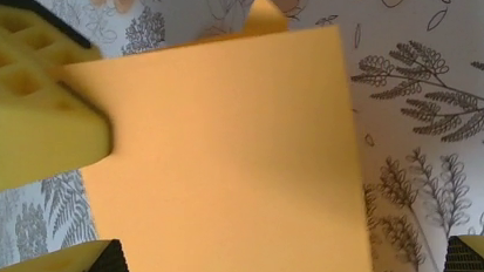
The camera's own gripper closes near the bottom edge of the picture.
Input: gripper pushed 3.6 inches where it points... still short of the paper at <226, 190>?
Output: No
